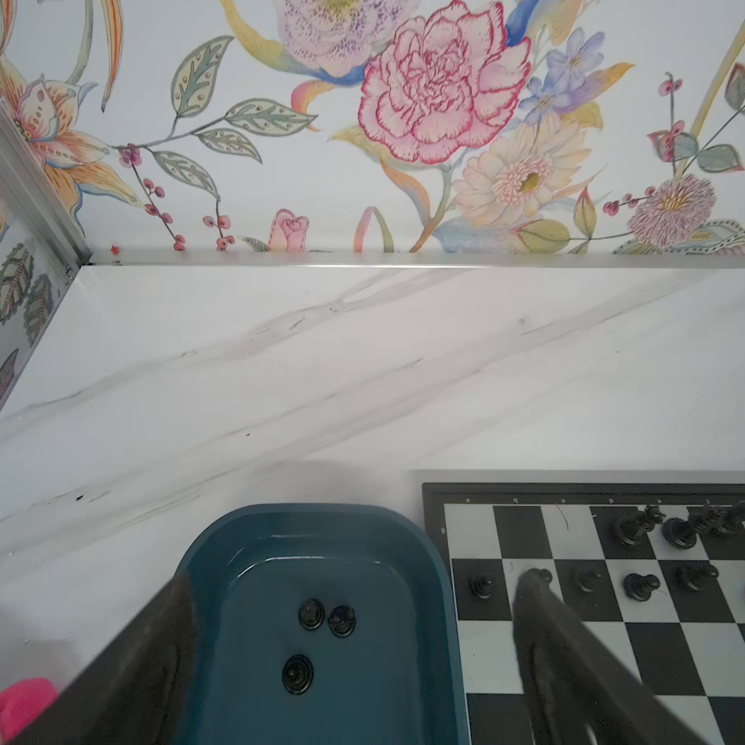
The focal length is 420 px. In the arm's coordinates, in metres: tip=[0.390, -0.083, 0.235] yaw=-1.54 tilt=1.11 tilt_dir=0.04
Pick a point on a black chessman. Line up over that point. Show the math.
Black chessman: pixel (631, 529)
Where the gripper would land: (355, 667)
Error right in the picture ≈ 0.193 m
Error up in the picture ≈ 0.072 m
Picture right, in the arm's axes = (cos(yaw), sin(yaw)) = (cos(-1.54), sin(-1.54)) = (0.031, -1.000)
Picture up, in the arm's axes = (-sin(yaw), cos(yaw)) = (1.000, 0.031)
Move = error right × picture right + error up × picture up = 0.193 × (0.031, -1.000) + 0.072 × (1.000, 0.031) = (0.078, -0.191) m
Goal = tip + move = (0.390, -0.083) + (0.078, -0.191) = (0.468, -0.274) m
Distance to move = √(0.078² + (-0.191)²) = 0.206 m
Lined up to begin with (within 0.02 m)? 0.206 ≥ 0.02, so no
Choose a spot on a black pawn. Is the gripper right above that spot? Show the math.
Black pawn: pixel (639, 585)
Where the gripper would land: (355, 667)
Error right in the picture ≈ 0.184 m
Error up in the picture ≈ 0.038 m
Picture right, in the arm's axes = (cos(yaw), sin(yaw)) = (cos(-1.54), sin(-1.54)) = (0.031, -1.000)
Picture up, in the arm's axes = (-sin(yaw), cos(yaw)) = (1.000, 0.031)
Move = error right × picture right + error up × picture up = 0.184 × (0.031, -1.000) + 0.038 × (1.000, 0.031) = (0.044, -0.183) m
Goal = tip + move = (0.390, -0.083) + (0.044, -0.183) = (0.434, -0.266) m
Distance to move = √(0.044² + (-0.183)²) = 0.188 m
Lined up (within 0.02 m)? 0.188 ≥ 0.02, so no
